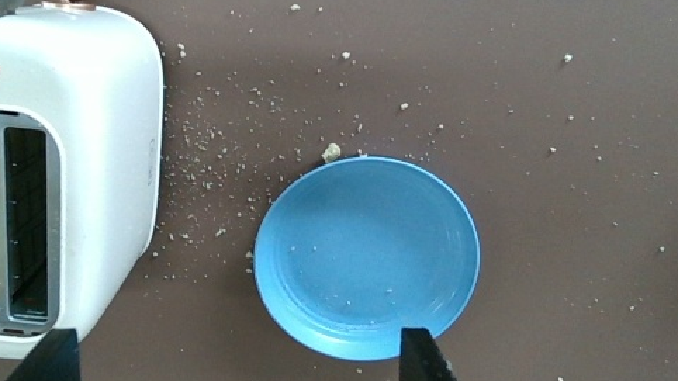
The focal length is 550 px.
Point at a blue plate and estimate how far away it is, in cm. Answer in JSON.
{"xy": [370, 250], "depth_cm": 49.2}
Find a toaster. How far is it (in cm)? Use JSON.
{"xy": [54, 82], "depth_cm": 30.2}
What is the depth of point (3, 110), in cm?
30.9
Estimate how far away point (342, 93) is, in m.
0.462
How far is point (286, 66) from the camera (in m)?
0.457
